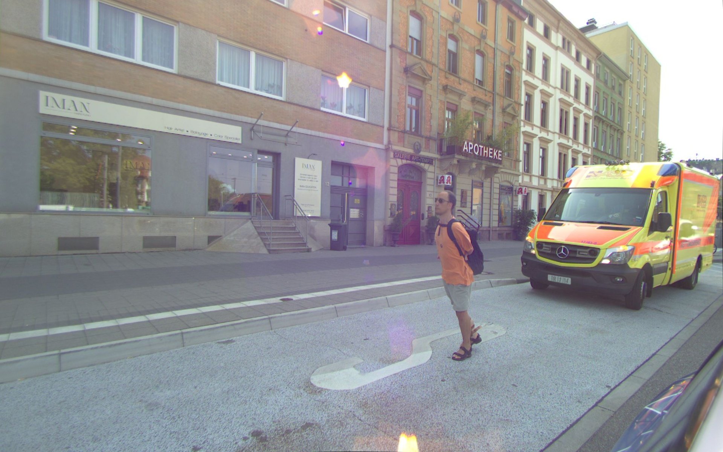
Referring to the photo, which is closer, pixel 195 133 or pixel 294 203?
pixel 195 133

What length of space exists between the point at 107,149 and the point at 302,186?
8.20 m

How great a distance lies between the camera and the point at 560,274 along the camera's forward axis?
6.67m

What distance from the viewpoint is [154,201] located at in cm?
1146

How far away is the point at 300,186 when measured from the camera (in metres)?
14.7

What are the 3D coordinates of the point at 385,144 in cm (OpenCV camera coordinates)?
(136, -351, 1761)

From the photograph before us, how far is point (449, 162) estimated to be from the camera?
19.8 meters

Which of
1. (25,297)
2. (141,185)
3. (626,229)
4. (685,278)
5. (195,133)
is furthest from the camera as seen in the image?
(141,185)

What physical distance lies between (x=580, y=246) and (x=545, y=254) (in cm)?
68

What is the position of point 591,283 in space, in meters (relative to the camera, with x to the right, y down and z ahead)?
(3.98, 1.01, 6.33)

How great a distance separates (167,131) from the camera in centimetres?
1163

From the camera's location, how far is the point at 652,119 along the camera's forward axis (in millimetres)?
47398

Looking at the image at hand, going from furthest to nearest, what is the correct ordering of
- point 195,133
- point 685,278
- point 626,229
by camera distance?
point 195,133, point 685,278, point 626,229

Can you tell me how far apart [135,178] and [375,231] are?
32.2ft

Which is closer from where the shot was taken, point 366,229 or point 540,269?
point 540,269

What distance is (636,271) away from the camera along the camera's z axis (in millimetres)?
6124

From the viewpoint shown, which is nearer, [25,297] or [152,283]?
[25,297]

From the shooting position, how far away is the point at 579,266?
650cm

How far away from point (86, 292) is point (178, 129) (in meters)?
7.13

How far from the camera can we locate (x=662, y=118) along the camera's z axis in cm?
5064

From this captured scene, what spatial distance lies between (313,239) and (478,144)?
11.3 m

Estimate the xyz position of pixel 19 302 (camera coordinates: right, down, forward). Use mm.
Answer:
(-4732, 1088, 5251)

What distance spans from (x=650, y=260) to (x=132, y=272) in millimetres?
9905
